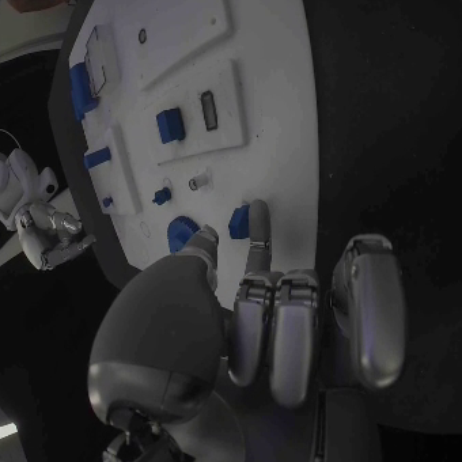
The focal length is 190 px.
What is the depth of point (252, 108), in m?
0.12
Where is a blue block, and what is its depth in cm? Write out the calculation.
Position in the image: (170, 122)
Edges: (168, 111), (173, 140)
Span in the image = sqrt((173 - 168)^2 + (140 - 111)^2) = 29 px
Actual span ≈ 2.1 cm
Distance = focal length * actual span / span in the image = 190 * 2.1 / 29 = 13.8 cm
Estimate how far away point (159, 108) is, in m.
0.15
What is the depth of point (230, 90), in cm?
11.0
